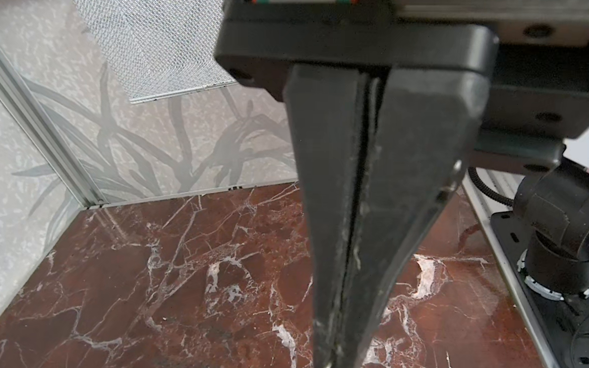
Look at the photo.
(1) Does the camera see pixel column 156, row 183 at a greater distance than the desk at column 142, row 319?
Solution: Yes.
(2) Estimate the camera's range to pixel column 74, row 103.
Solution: 64.7 cm.
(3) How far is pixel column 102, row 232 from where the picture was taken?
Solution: 62.3 cm.
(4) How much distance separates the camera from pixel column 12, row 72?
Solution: 61.1 cm.
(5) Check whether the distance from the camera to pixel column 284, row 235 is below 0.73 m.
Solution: Yes.
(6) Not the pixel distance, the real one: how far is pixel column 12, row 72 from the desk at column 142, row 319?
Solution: 47.0 cm.
